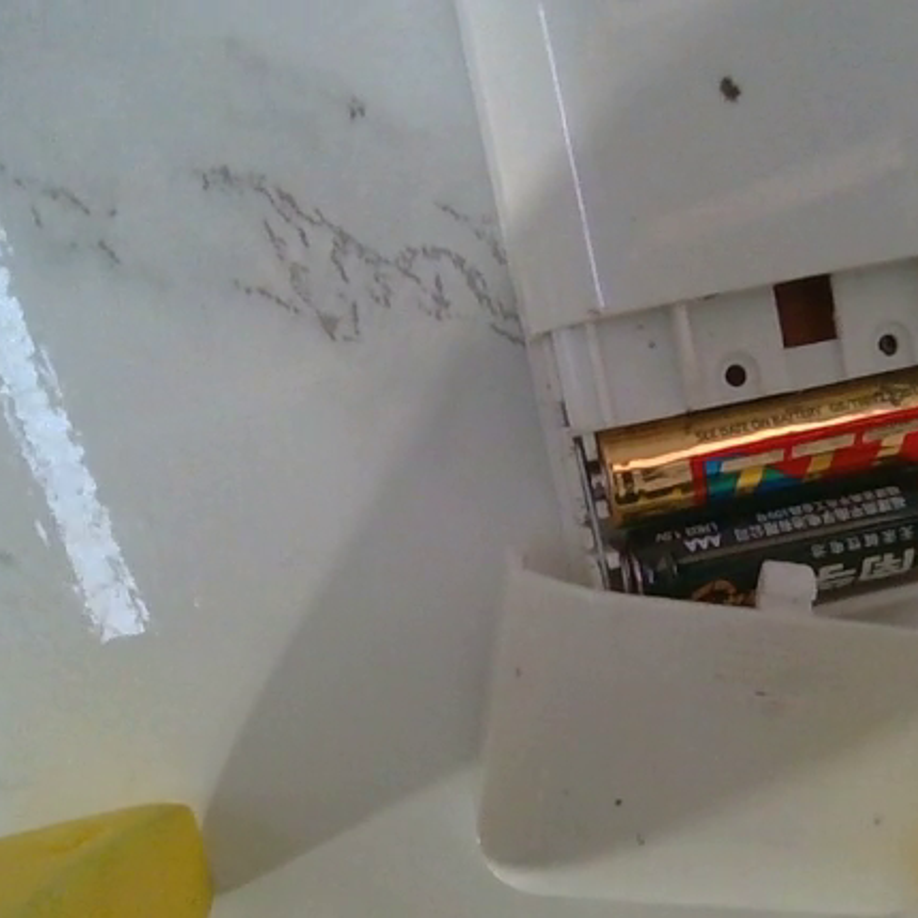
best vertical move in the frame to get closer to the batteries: up
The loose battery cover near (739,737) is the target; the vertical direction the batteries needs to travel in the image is down.
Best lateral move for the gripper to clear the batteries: left.
